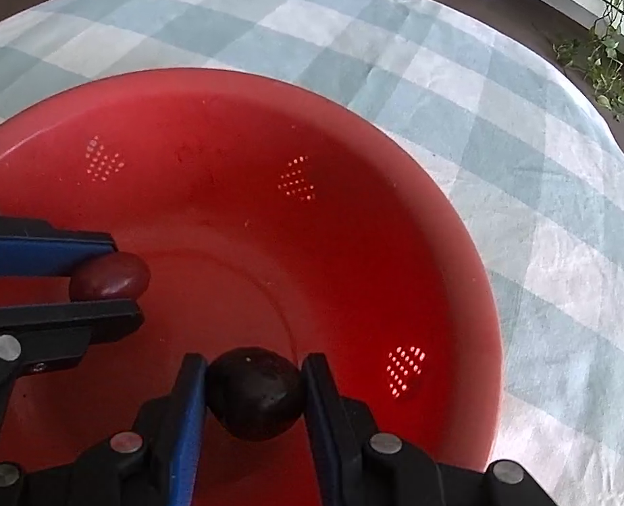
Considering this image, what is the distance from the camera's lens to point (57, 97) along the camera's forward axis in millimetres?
128

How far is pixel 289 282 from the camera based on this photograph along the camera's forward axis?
16.4 cm

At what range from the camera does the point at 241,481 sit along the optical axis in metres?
0.126

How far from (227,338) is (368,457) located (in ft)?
0.289

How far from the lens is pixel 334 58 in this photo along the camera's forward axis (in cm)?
25.1

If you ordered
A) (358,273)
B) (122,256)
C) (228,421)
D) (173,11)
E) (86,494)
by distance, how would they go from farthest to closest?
(173,11), (358,273), (122,256), (228,421), (86,494)

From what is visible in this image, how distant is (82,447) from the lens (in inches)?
4.77

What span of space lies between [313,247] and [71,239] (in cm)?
8.8

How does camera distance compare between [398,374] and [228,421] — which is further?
[398,374]

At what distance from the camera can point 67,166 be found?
14.0 centimetres

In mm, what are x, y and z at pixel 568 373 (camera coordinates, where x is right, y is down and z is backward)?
(127, 56, -168)

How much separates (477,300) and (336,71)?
186 millimetres

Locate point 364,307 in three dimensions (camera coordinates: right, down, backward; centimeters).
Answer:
(1.9, 1.9, -14.5)

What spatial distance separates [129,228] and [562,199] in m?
0.242

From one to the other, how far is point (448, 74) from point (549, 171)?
3.78 inches

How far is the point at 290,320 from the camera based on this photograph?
15.8 centimetres

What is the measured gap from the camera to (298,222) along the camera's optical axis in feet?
0.532

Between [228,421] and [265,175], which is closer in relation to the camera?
[228,421]

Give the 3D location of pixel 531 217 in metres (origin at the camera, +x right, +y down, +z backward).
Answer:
(0.124, -0.020, -0.210)

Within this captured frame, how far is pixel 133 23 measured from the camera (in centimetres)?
24.7

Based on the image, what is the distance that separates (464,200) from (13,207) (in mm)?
209

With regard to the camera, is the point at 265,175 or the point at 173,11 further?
the point at 173,11

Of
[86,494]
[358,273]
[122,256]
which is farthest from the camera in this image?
[358,273]
